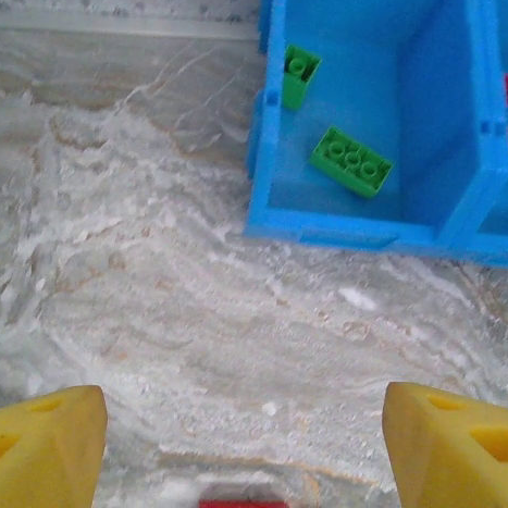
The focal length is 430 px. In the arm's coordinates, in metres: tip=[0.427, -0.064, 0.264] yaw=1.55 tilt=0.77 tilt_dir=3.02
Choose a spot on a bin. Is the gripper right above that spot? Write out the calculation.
Bin: at (319, 227)
Where the gripper would land: (211, 395)
Error right in the image: about 0.075 m
Error up in the image: about 0.117 m
Image right, in the arm's axes = (cos(yaw), sin(yaw)) = (cos(1.55), sin(1.55)) = (0.021, 1.000)
Image up, in the arm's axes = (-sin(yaw), cos(yaw)) = (-1.000, 0.021)
Move = error right * image right + error up * image up = 0.075 * (0.021, 1.000) + 0.117 * (-1.000, 0.021) = (-0.115, 0.077) m
Target = tip + move = (0.427, -0.064) + (-0.115, 0.077) = (0.312, 0.013) m
Distance to move = sqrt((-0.115)^2 + 0.077^2) = 0.138 m
Lined up (within 0.02 m)? 0.138 >= 0.02, so no
